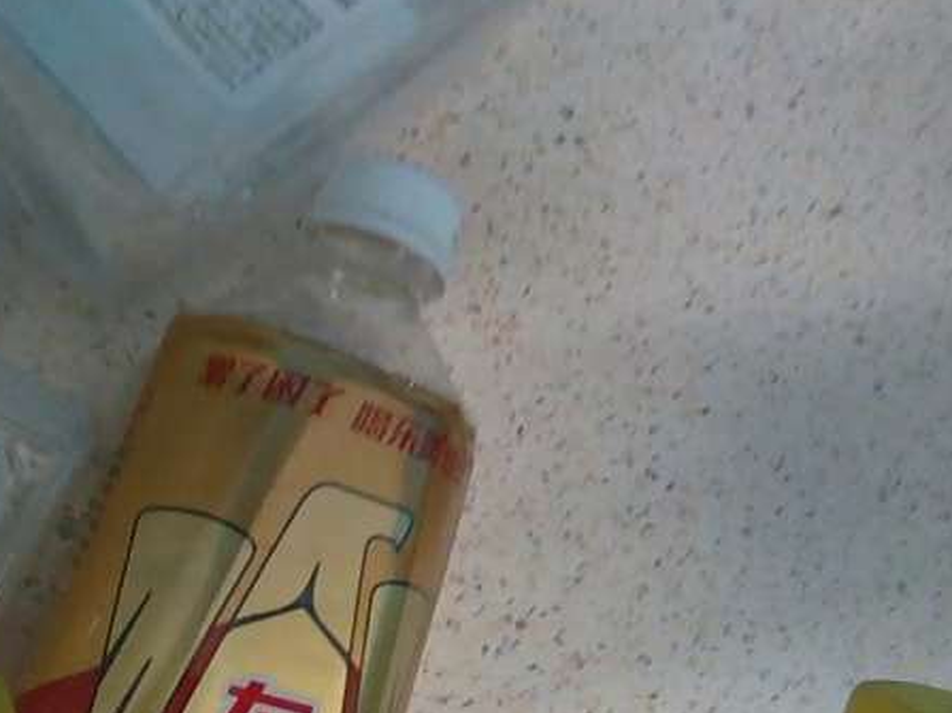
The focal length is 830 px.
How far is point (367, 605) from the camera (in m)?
0.130
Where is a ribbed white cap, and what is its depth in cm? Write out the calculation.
Location: (386, 199)
Endpoints: (328, 180), (456, 234)
Size in pixels = √((456 - 328)² + (234 - 180)²) = 139 px
Actual size ≈ 2.7 cm
Distance from the camera = focal length × actual size / size in pixels = 830 × 2.7 / 139 = 16.1 cm
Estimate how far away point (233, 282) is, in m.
0.191
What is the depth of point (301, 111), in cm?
15.1
